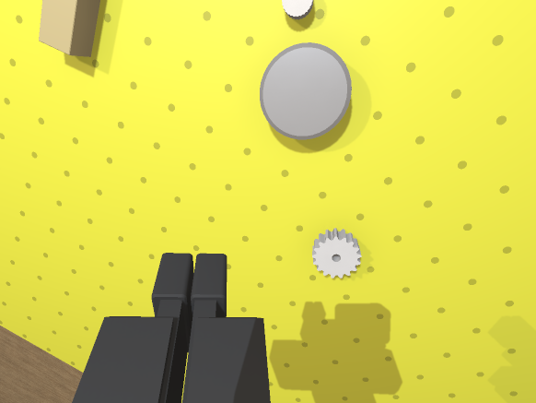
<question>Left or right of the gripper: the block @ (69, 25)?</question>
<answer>Left</answer>
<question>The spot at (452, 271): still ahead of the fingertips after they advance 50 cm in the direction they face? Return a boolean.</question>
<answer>False</answer>
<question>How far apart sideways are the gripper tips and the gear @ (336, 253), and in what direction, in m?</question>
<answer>0.12 m right</answer>
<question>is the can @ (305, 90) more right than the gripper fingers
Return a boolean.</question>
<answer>True</answer>
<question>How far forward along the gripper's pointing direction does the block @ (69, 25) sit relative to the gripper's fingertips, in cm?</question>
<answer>~31 cm</answer>
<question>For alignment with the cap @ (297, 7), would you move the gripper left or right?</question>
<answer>Right</answer>
